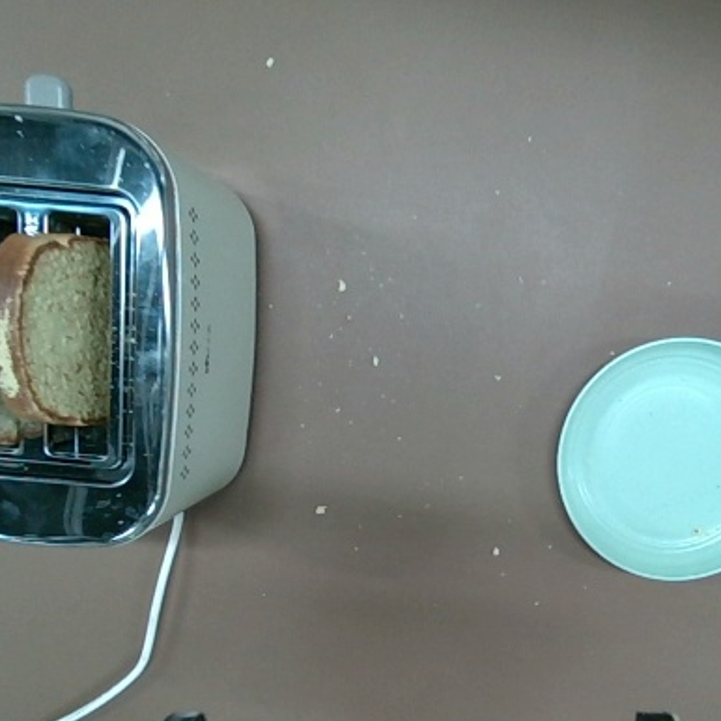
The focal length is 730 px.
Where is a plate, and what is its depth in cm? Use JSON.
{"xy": [680, 447], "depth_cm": 59.7}
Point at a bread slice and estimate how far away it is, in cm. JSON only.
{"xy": [49, 279], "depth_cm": 38.0}
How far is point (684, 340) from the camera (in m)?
0.57
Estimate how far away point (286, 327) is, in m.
0.59
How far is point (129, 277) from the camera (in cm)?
40.4
